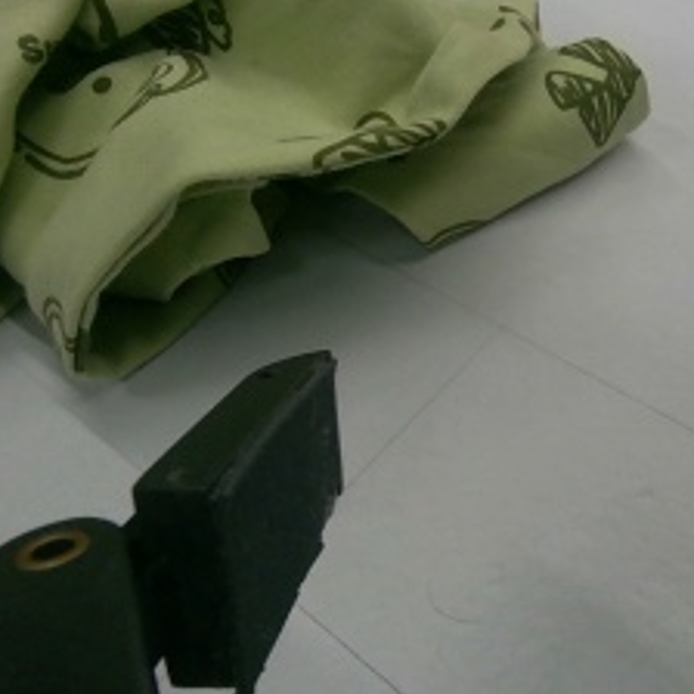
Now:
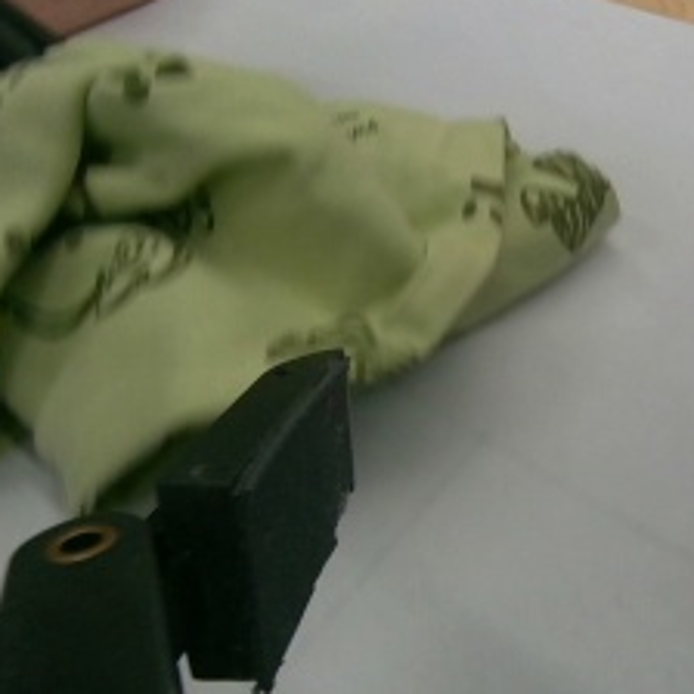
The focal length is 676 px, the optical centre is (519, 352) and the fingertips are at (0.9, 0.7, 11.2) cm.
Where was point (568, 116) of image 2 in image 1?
[591, 25]
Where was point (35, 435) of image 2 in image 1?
[30, 282]
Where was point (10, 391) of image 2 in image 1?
[9, 241]
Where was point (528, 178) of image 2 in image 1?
[553, 65]
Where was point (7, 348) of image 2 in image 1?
[14, 191]
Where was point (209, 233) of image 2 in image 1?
[226, 51]
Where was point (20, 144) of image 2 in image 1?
out of view
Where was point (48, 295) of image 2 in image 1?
[63, 140]
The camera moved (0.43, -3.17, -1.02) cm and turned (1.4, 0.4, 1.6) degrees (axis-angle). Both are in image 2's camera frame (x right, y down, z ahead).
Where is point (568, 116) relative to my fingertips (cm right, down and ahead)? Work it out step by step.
In image 1: (591, 25)
Lens distortion: small
Corrected for the turn = (591, 25) rotated by (-1.4, -0.4, -1.6) degrees = (577, 44)
Parallax in y = 44 - 116 = -72 px
Pixels from centre = 44 - 352 = -308 px
Depth = (focal length * move down - pixels from centre * move ahead) / parallax = (676 * (-3.17) - (-308) * (-1.02)) / (-72) = (-2142.92 - 314.16) / (-72) = -2457.08 / (-72) = 34.1 cm
Right of the camera = (x - centre x) * depth / focal length = (568 - 519) * 34.1 / 676 = 2.5 cm
Down from the camera = (y - centre y) * depth / focal length = (116 - 352) * 34.1 / 676 = -11.9 cm
From the fingertips = (right, down, depth) - fingertips = (2.5, -11.9, 34.1) - (0.9, 0.7, 11.2) = (1.6, -12.6, 22.9) cm
Between the fingers? no
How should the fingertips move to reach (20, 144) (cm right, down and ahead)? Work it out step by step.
In image 1: out of view, so can't triangulate
Depth by eye: about 19.1 cm
Right of the camera: about -14.3 cm
Down from the camera: about -6.0 cm
From the fingertips = (right, down, depth) - fingertips = (-14.3, -6.0, 19.1) - (0.9, 0.7, 11.2) = (-15.2, -6.7, 7.9) cm
Between the fingers? no
